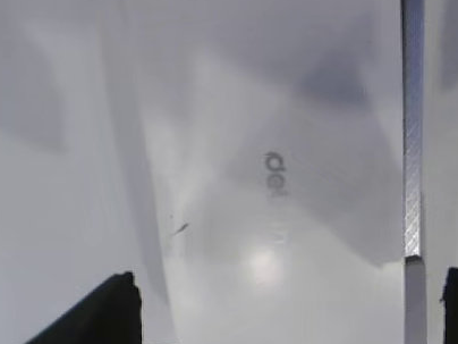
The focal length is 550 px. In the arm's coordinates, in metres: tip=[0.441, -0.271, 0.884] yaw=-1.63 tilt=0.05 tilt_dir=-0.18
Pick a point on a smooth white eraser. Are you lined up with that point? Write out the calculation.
Smooth white eraser: pixel (276, 165)
Spot straight below the gripper: (287, 249)
Offset right in the image ~ -0.003 m
Offset up in the image ~ 0.023 m
Image right, in the arm's axes = (cos(yaw), sin(yaw)) = (cos(-1.63), sin(-1.63)) = (-0.059, -0.998)
Image up, in the arm's axes = (-sin(yaw), cos(yaw)) = (0.998, -0.059)
Move = offset right * image right + offset up * image up = -0.003 * (-0.059, -0.998) + 0.023 * (0.998, -0.059) = (0.023, 0.002) m
Target = tip + move = (0.441, -0.271) + (0.023, 0.002) = (0.464, -0.269) m
Length of the move = sqrt(0.023**2 + 0.002**2) = 0.023 m
Lined up (within 0.02 m)? 0.023 >= 0.02, so no
